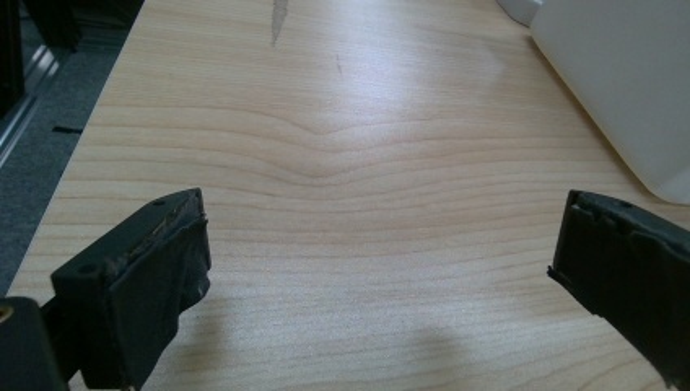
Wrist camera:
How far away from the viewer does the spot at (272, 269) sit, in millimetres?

I'd say 114 millimetres.

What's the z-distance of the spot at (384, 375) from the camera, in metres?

I'd estimate 0.10 metres.

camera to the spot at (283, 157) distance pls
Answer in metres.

0.14 metres.

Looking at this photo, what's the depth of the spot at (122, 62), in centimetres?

The camera is 16 centimetres from the spot at (122, 62).

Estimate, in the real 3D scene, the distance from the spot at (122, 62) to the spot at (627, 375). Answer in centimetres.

Approximately 23 centimetres.

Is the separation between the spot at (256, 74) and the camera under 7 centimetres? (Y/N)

N

